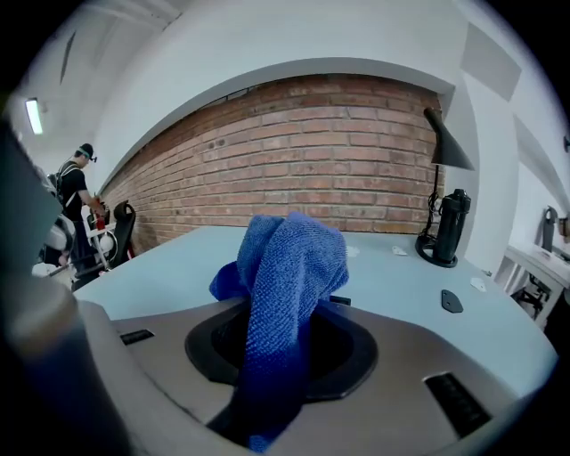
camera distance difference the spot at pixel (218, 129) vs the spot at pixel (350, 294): 13 inches.
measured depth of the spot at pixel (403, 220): 19 inches.
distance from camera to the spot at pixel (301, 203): 23 inches.
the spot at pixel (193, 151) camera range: 25 inches.
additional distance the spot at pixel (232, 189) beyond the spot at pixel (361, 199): 5 inches.
